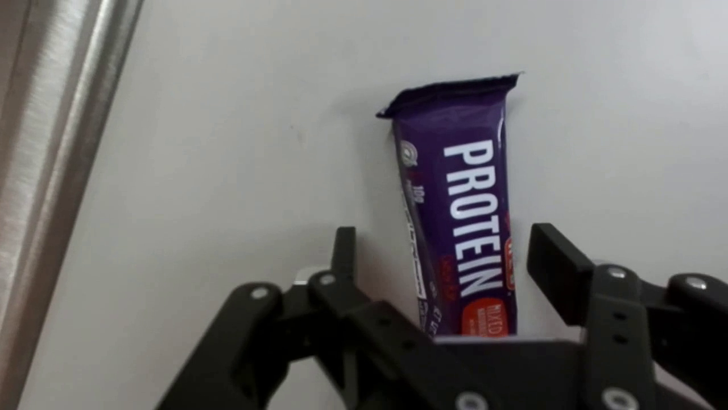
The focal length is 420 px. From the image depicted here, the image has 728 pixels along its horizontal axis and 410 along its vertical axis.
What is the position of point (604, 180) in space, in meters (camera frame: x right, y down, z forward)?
(0.094, -0.008, 0.166)

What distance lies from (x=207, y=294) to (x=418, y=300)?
91 mm

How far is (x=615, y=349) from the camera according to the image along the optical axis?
8.1cm

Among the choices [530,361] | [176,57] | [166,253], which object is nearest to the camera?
[530,361]

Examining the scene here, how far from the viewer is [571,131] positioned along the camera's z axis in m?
0.16

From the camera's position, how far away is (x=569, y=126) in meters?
0.16

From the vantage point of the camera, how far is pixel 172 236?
0.17m

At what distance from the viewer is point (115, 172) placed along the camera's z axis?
16.3 cm

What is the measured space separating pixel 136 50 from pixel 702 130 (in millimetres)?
215

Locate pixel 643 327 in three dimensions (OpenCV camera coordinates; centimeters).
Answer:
(5.8, 2.7, 8.8)

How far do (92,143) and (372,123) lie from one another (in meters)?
0.11

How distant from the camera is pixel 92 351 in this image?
188 mm

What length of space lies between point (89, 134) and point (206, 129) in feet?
0.14

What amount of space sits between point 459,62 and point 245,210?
0.330 feet

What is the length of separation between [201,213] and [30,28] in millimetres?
86

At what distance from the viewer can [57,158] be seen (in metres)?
0.16

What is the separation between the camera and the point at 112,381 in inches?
7.61

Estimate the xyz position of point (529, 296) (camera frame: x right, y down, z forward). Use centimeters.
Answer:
(7.1, 4.2, 18.1)

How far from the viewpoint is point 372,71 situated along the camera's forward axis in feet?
0.50

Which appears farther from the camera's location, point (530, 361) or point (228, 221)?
point (228, 221)

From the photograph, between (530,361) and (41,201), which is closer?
(530,361)

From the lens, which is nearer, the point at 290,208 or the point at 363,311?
the point at 363,311

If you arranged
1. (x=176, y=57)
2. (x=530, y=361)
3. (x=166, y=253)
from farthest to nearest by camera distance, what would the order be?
(x=166, y=253) > (x=176, y=57) > (x=530, y=361)
